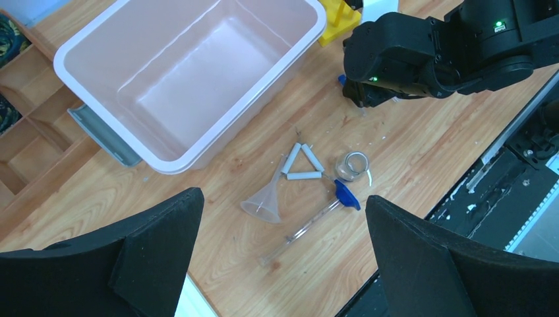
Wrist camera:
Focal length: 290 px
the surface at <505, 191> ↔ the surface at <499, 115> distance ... 13.5 centimeters
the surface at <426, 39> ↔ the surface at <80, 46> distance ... 39.0 centimeters
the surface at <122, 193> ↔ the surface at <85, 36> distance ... 22.8 centimeters
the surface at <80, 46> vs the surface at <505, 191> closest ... the surface at <80, 46>
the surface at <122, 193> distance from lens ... 44.7 centimeters
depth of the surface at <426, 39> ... 25.9 centimeters
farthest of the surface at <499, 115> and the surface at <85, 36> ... the surface at <499, 115>
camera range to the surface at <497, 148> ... 49.1 centimeters
